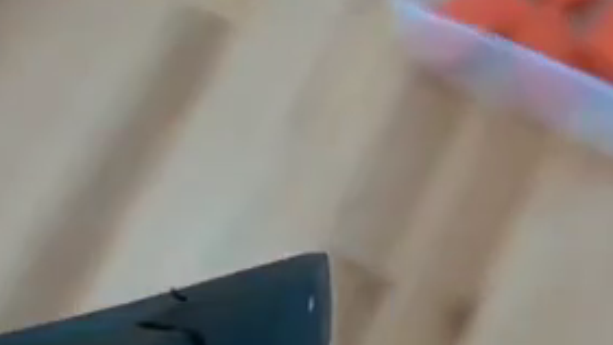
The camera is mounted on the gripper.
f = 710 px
- What's the distance to pixel (529,53) from the camera position? Report lengths in millimeters. A rough figure will do.
- 287 mm.
- What's the depth of pixel (404,274) in this frame? Report lengths in millimeters. A rough figure will do.
- 349 mm.
- Find which of pixel (524,73) and pixel (97,112) lies farther from the camera.
- Pixel (97,112).
- In this picture, how far from the camera is pixel (524,103)? Report lengths in millimeters. A rough figure will do.
- 348 mm.
- From the camera, how far is pixel (197,302)? Report lengths in millimeters. A rough figure will do.
- 85 mm.
- What's the range from the camera to pixel (326,199)? Report lengths in millimeters. A rough figure will do.
- 360 mm.
- How far is pixel (404,274) to pixel (326,199)? Report lengths in millimeters. A rough figure will do.
- 54 mm.
